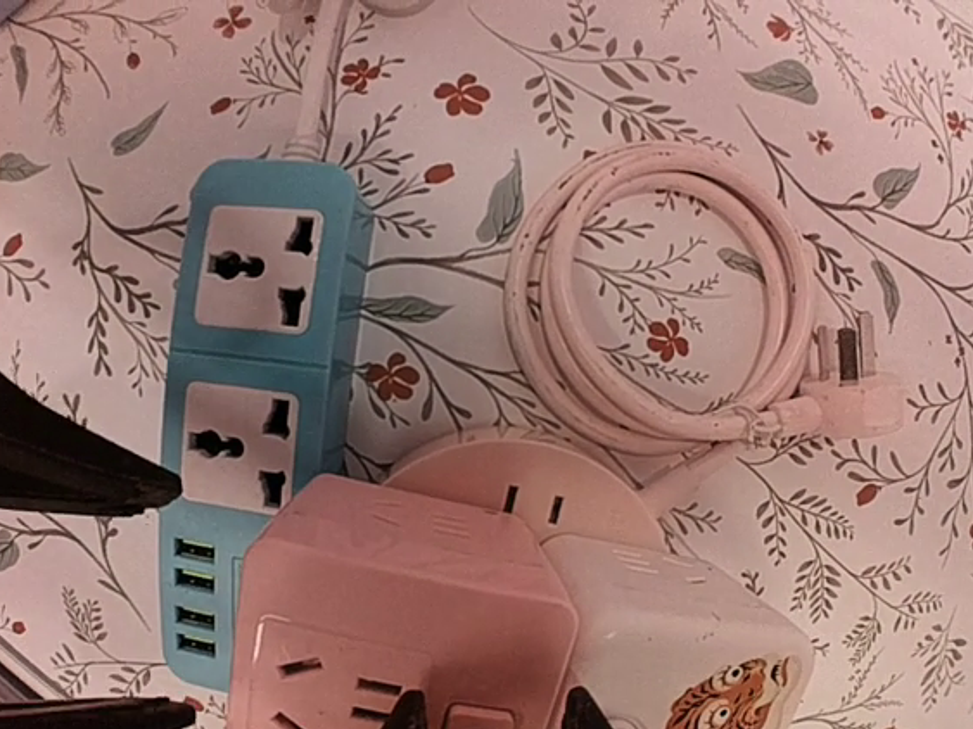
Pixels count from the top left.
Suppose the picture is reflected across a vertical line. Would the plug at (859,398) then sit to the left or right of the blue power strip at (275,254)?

Left

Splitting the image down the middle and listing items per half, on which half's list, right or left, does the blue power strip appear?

Left

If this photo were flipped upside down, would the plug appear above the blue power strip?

Yes

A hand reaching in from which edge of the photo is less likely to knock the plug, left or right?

Left

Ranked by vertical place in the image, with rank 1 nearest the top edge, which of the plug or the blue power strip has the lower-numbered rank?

The blue power strip

